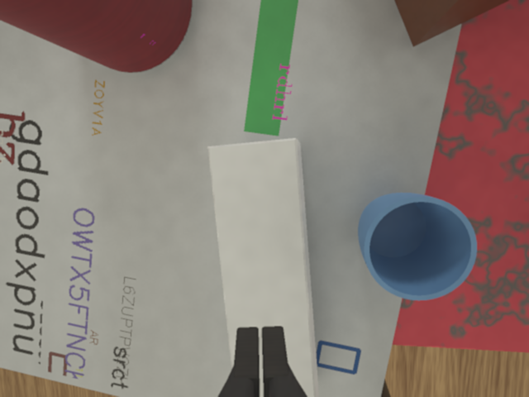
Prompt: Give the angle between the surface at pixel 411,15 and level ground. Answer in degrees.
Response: 90

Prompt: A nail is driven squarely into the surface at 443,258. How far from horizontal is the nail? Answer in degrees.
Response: 4

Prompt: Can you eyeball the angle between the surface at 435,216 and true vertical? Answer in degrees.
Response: 7

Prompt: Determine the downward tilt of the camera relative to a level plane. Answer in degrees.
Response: 79

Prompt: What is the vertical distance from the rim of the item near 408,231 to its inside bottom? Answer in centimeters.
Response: 4.2

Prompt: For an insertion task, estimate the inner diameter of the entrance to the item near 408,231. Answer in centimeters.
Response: 4.1

